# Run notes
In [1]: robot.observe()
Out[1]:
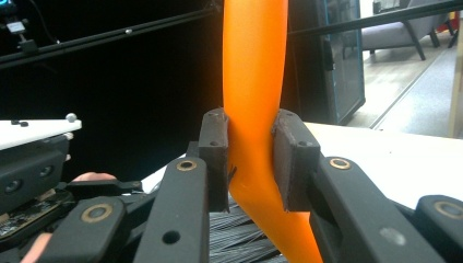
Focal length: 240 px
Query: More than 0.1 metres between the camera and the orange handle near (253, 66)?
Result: No
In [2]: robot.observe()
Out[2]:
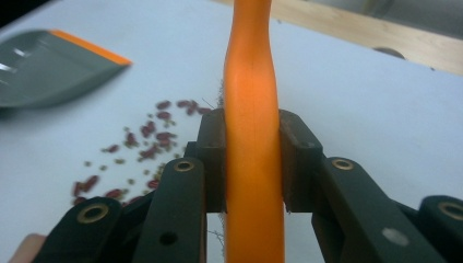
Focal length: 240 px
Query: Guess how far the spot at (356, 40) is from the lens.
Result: 0.33 metres
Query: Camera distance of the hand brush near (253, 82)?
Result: 0.08 metres
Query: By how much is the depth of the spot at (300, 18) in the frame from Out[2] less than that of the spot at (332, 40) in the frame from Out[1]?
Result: 1.11 metres
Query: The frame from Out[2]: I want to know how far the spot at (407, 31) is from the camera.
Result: 0.34 metres
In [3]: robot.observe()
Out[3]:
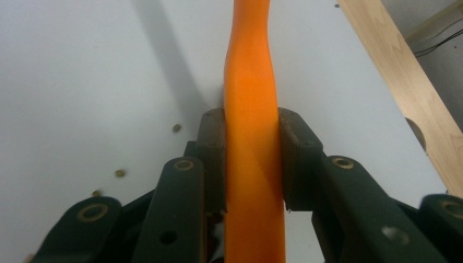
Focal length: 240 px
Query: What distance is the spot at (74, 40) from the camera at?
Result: 0.15 metres
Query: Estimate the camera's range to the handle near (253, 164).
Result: 0.09 metres
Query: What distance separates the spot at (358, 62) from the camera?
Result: 0.23 metres
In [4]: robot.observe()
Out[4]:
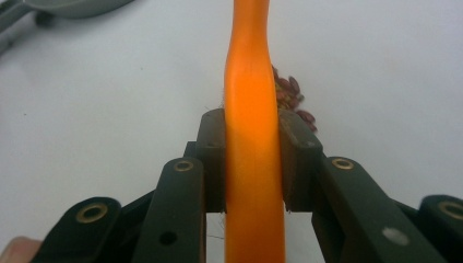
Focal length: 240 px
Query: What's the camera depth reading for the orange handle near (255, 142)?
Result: 0.09 metres
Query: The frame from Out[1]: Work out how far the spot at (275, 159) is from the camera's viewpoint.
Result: 0.09 metres
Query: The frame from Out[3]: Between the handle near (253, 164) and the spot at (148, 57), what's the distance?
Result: 0.12 metres
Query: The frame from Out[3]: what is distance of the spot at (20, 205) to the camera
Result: 0.12 metres
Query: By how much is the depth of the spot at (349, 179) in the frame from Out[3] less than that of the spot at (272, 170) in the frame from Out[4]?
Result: 0.02 metres
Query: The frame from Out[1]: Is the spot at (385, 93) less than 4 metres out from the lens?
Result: Yes
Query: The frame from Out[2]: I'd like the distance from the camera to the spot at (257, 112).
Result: 0.08 metres
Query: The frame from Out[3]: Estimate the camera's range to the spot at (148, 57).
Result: 0.16 metres
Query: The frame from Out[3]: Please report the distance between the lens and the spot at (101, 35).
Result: 0.15 metres
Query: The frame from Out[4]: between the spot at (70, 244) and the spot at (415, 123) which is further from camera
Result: The spot at (415, 123)
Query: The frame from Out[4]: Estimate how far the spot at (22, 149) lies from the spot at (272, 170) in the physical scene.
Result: 0.26 metres
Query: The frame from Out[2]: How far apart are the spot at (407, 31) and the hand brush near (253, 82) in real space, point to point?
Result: 0.38 metres
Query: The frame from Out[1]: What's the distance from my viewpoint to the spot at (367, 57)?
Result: 3.44 metres
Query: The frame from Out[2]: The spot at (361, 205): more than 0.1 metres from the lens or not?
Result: No
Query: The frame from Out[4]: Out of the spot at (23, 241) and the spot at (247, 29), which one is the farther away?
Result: The spot at (23, 241)
